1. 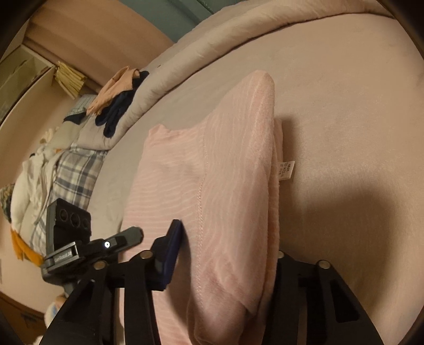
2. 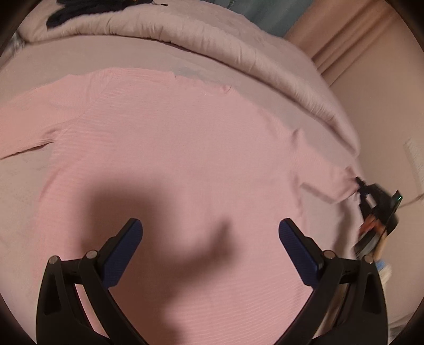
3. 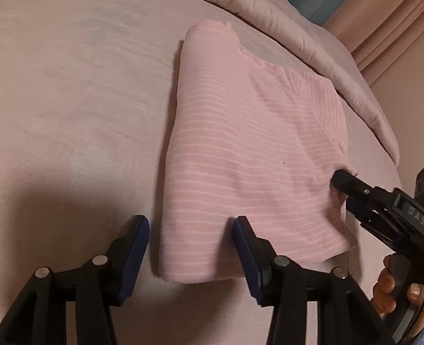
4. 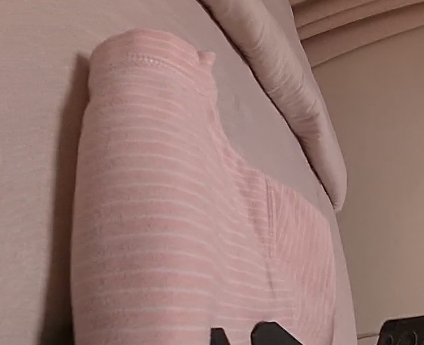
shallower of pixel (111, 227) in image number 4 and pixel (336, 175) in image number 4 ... Pixel (111, 227) in image number 4
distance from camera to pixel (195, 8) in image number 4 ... 0.297 m
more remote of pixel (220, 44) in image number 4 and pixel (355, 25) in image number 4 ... Pixel (355, 25) in image number 4
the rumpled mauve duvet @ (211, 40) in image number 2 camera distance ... 0.262 m
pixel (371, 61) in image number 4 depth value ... 1.283 m
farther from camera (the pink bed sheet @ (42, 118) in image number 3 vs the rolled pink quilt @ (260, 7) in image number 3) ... The rolled pink quilt
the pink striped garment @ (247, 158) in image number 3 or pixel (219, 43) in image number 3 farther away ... Pixel (219, 43) in image number 3
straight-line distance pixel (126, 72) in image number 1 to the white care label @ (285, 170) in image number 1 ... 0.590 m
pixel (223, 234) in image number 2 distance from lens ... 0.158 m
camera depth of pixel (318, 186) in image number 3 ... 0.142 m
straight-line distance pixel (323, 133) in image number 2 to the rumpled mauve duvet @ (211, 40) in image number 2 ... 0.399 m
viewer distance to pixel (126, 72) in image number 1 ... 0.419 m
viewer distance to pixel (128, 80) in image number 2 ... 0.186 m
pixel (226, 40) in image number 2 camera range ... 0.271 m
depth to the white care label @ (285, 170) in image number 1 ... 0.096 m
